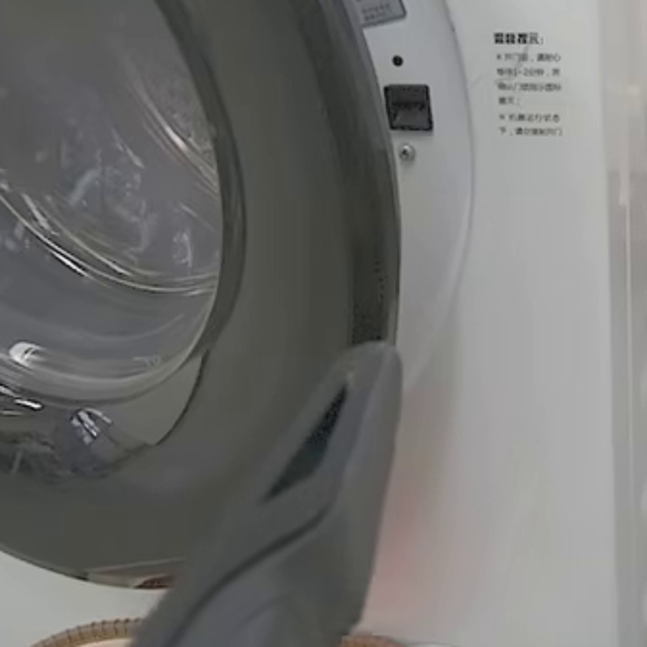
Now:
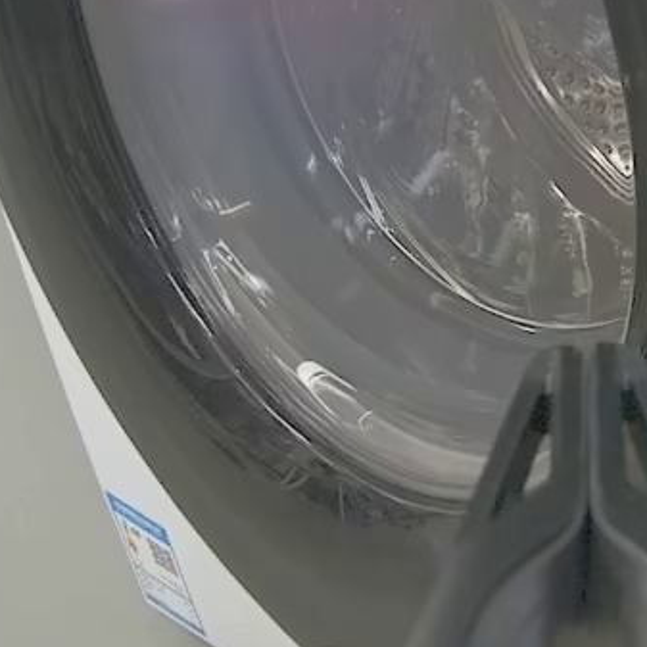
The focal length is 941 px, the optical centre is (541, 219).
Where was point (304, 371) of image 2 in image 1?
[16, 351]
